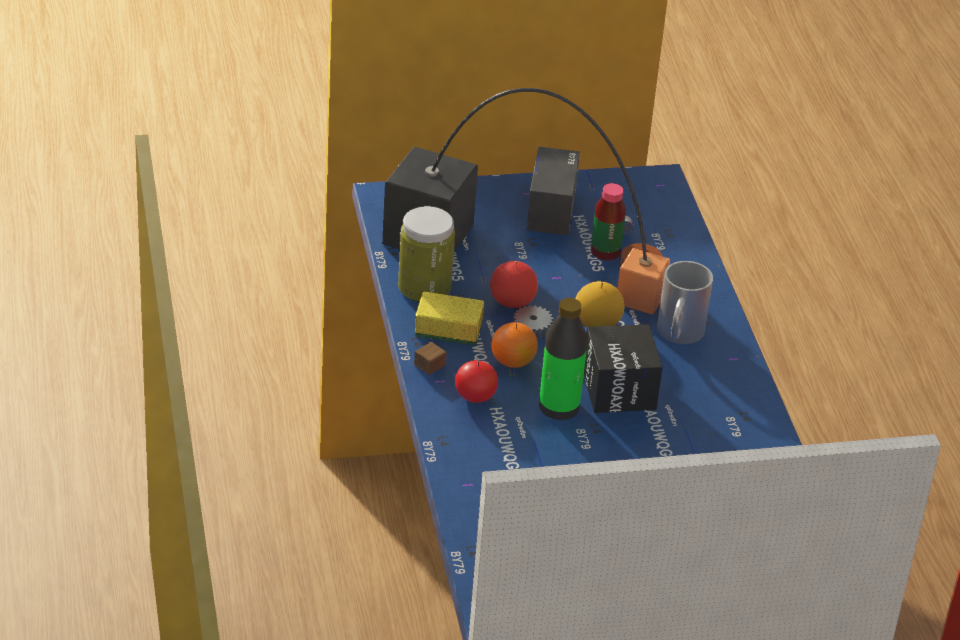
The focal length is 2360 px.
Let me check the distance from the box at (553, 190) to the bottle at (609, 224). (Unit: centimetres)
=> 11 cm
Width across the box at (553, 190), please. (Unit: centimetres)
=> 7 cm
